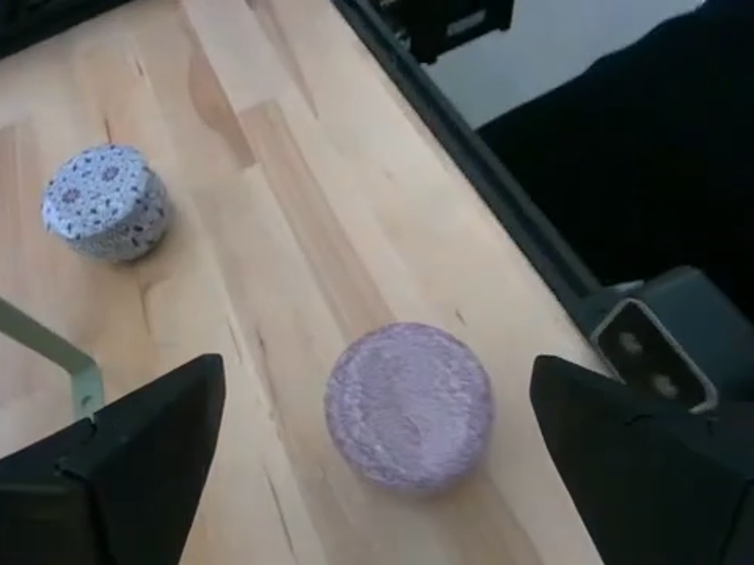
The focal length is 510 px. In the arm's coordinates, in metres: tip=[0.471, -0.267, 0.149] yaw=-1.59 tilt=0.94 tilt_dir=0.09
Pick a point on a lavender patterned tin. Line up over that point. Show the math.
Lavender patterned tin: pixel (412, 407)
Going straight down, the gripper lands at: (399, 467)
Offset right in the picture ≈ 0.006 m
Offset up in the picture ≈ 0.020 m
Picture right, in the arm's axes = (cos(yaw), sin(yaw)) = (cos(-1.59), sin(-1.59)) = (-0.019, -1.000)
Picture up, in the arm's axes = (-sin(yaw), cos(yaw)) = (1.000, -0.019)
Move = offset right · picture right + offset up · picture up = 0.006 · (-0.019, -1.000) + 0.020 · (1.000, -0.019) = (0.020, -0.006) m
Target = tip + move = (0.471, -0.267) + (0.020, -0.006) = (0.491, -0.273) m
Distance to move = √(0.020² + (-0.006)²) = 0.021 m
Lined up already (within 0.02 m)? 0.021 ≥ 0.02, so no
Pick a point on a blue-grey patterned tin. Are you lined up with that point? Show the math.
Blue-grey patterned tin: pixel (106, 200)
Going straight down, the gripper lands at: (399, 467)
Offset right in the picture ≈ -0.137 m
Offset up in the picture ≈ 0.132 m
Picture right, in the arm's axes = (cos(yaw), sin(yaw)) = (cos(-1.59), sin(-1.59)) = (-0.019, -1.000)
Picture up, in the arm's axes = (-sin(yaw), cos(yaw)) = (1.000, -0.019)
Move = offset right · picture right + offset up · picture up = -0.137 · (-0.019, -1.000) + 0.132 · (1.000, -0.019) = (0.135, 0.134) m
Target = tip + move = (0.471, -0.267) + (0.135, 0.134) = (0.606, -0.133) m
Distance to move = √(0.135² + 0.134²) = 0.190 m
Lined up (within 0.02 m)? 0.190 ≥ 0.02, so no
